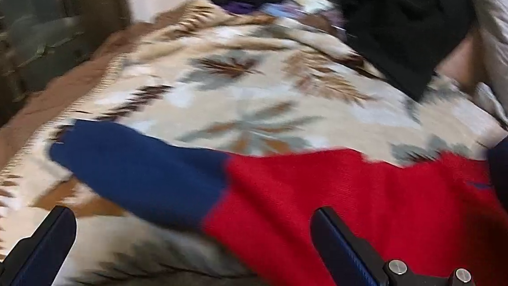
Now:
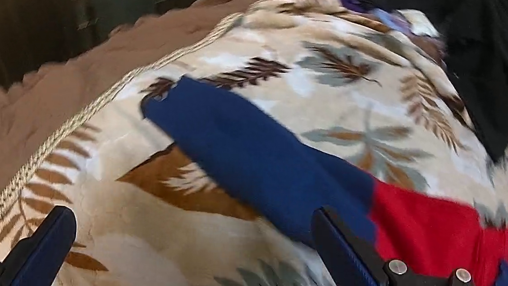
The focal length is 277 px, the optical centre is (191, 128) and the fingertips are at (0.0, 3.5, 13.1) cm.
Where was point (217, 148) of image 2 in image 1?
[96, 168]
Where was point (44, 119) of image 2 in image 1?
out of view
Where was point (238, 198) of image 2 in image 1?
[113, 201]
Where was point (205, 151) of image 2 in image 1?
[89, 174]
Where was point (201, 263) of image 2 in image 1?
[86, 253]
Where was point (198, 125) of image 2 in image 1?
[85, 156]
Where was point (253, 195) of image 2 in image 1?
[119, 195]
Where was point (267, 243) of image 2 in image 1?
[134, 231]
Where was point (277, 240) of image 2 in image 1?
[142, 226]
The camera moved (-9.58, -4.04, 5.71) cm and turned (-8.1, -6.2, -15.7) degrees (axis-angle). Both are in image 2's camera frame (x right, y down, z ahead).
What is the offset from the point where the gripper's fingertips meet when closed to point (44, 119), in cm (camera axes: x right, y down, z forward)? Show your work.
Match in image 1: out of view, so can't triangulate
Depth: about 26.6 cm
Right of the camera: about -15.7 cm
Down from the camera: about -0.9 cm
From the fingertips = (right, down, depth) - fingertips = (-15.7, -0.9, 26.6) - (0.0, 3.5, 13.1) = (-15.7, -4.4, 13.5) cm
Would closing now pinch that exact spot? no
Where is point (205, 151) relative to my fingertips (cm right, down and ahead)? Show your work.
Match in image 1: (89, 174)
Lens distortion: too large to triangulate
Depth: about 23.6 cm
Right of the camera = (x - centre x) * depth / focal length = (205 - 191) * 23.6 / 277 = 1.2 cm
Down from the camera = (y - centre y) * depth / focal length = (151 - 128) * 23.6 / 277 = 2.0 cm
From the fingertips = (right, down, depth) - fingertips = (1.2, 2.0, 23.6) - (0.0, 3.5, 13.1) = (1.2, -1.5, 10.5) cm
Would closing now pinch that exact spot? no
